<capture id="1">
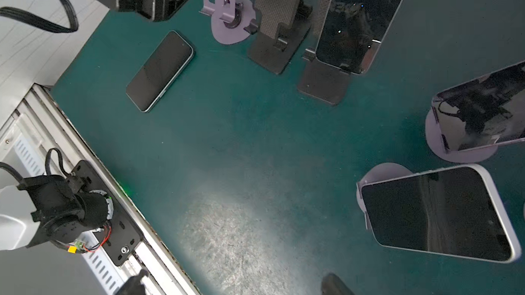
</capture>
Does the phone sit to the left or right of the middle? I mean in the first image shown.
Left.

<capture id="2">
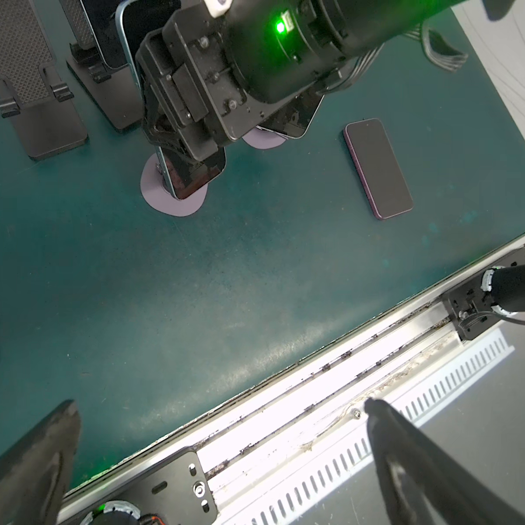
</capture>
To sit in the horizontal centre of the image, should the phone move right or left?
Left.

